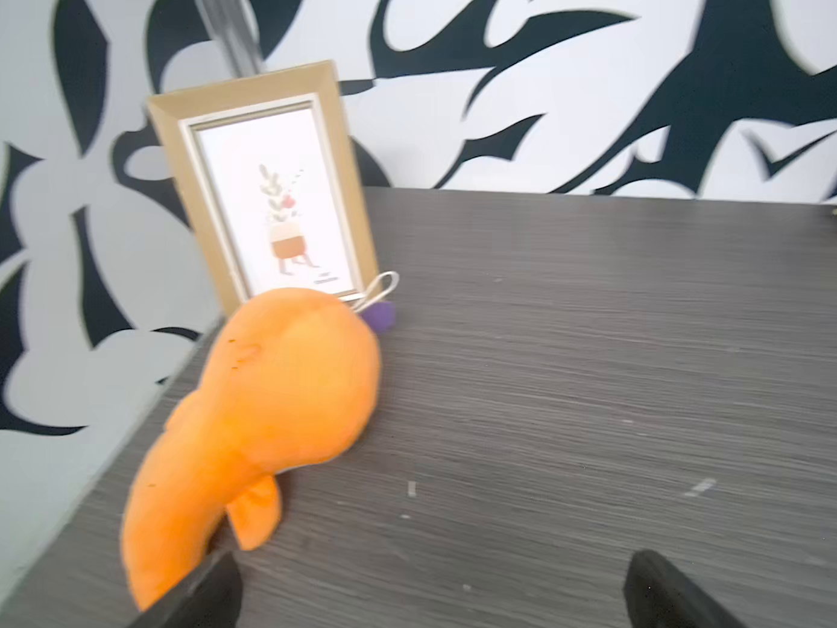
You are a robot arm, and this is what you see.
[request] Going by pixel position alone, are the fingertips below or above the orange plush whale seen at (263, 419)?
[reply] Below.
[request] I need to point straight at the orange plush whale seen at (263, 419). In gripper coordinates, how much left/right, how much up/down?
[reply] Left by 0.098 metres; down by 0.058 metres.
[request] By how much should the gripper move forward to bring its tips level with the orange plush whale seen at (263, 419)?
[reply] 0.138 metres.
